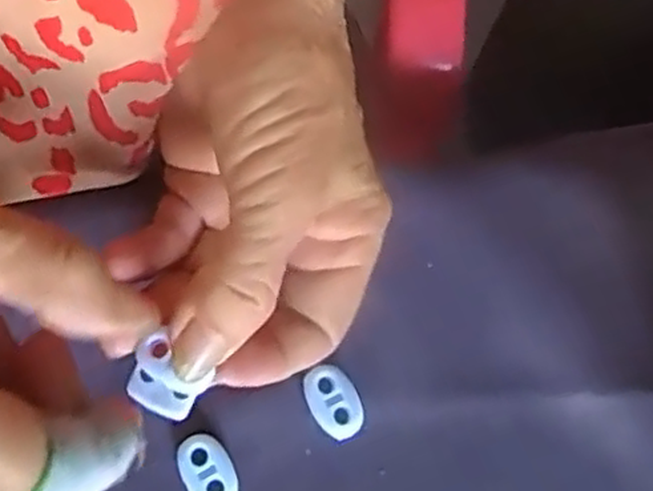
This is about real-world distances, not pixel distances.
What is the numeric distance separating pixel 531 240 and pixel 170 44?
144 mm

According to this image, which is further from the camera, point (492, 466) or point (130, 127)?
point (492, 466)

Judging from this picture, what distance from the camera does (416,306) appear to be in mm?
278

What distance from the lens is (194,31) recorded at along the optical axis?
0.704 feet

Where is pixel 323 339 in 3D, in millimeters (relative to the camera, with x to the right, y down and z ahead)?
(-2, 27, 244)

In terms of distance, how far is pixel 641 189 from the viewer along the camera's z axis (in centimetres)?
30.2

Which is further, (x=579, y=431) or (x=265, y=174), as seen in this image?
(x=579, y=431)

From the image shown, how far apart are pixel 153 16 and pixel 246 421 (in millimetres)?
131

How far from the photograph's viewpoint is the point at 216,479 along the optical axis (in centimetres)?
25.1

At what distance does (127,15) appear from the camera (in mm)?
201

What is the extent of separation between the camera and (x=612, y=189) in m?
0.302

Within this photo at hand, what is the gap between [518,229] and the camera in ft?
0.946

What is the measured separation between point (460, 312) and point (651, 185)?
0.086 meters

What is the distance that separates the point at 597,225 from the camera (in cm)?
29.4

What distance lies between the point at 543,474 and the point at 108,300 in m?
0.151

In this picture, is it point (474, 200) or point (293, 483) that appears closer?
point (293, 483)

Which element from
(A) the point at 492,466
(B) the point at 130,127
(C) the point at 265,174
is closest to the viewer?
(C) the point at 265,174

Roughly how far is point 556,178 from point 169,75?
0.151 m

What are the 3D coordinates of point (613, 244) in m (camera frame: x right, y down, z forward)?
(0.096, -0.002, 0.292)

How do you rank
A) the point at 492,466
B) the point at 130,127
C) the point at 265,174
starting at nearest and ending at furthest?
the point at 265,174
the point at 130,127
the point at 492,466

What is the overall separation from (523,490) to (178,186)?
0.141 metres

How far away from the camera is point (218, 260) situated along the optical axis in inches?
8.01

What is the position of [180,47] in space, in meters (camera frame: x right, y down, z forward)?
(-0.042, -0.057, 0.218)
